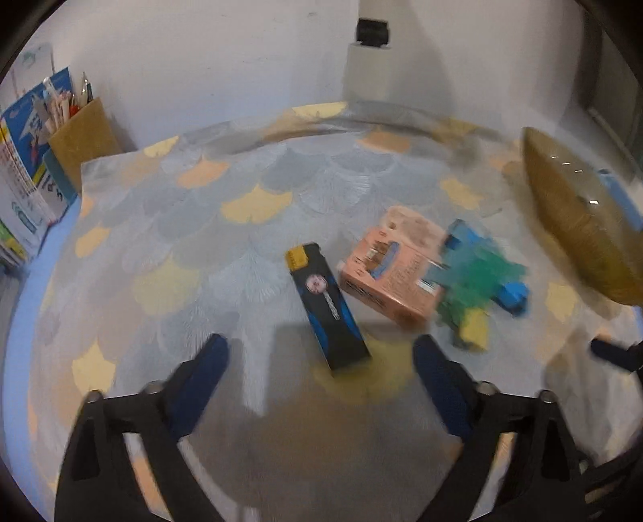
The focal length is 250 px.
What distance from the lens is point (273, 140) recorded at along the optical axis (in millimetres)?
217

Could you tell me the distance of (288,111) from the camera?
20.8 centimetres

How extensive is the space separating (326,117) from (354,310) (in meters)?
0.183

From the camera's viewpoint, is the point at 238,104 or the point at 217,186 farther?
the point at 238,104

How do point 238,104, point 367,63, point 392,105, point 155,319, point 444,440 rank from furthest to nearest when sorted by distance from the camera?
1. point 238,104
2. point 392,105
3. point 367,63
4. point 155,319
5. point 444,440

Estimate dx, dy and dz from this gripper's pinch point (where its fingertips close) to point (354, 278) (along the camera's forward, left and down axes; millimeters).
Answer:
(3, -20, -29)

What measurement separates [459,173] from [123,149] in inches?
18.67

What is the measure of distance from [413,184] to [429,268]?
0.091m

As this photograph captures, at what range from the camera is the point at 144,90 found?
208mm

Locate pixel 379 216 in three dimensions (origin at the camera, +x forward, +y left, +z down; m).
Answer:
(0.174, -0.044, -0.038)

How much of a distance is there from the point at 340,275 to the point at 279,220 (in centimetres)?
6.9

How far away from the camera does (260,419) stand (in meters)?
0.107

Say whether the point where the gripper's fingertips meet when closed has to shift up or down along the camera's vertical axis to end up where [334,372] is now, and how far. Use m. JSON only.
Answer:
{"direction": "down", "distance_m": 0.020}

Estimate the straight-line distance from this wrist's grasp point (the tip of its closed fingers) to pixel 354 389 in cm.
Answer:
3.7

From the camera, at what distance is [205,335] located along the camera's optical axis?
131mm

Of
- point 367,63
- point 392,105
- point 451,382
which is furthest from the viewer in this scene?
point 392,105

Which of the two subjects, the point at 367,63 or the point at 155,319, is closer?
the point at 155,319

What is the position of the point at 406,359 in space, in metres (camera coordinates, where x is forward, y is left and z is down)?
(0.125, -0.049, 0.051)

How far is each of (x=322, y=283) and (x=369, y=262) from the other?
0.029 m

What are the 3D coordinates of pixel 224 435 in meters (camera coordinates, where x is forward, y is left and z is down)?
(0.101, 0.049, 0.088)

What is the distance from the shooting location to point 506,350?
0.404ft

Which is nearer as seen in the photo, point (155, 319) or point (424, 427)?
point (424, 427)

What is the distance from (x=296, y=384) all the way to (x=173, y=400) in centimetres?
6.9

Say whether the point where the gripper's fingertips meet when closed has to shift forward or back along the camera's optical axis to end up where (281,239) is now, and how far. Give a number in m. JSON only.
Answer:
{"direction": "forward", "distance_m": 0.040}

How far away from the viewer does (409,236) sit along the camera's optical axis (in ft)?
0.524

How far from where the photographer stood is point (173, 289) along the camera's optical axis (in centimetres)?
14.8

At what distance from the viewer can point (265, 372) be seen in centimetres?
12.2
